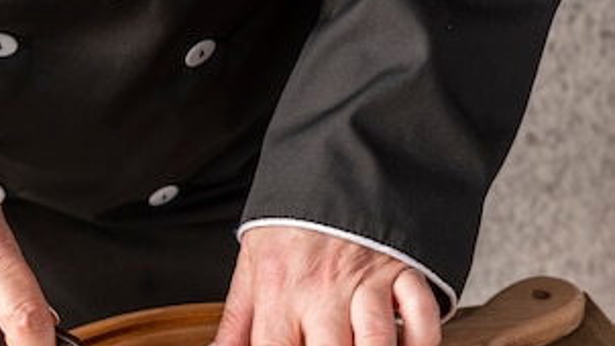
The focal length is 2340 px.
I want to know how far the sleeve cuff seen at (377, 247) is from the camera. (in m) About 1.196 metres from the camera.
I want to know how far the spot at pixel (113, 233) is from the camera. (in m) About 1.385 metres from the camera.
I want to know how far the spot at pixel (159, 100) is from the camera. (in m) About 1.294 metres from the camera.
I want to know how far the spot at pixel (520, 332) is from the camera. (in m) About 1.294 metres from the camera.
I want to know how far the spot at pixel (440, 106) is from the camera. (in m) About 1.227 metres from the camera.
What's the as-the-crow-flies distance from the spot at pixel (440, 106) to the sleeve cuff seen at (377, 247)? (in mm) Approximately 91 millimetres.
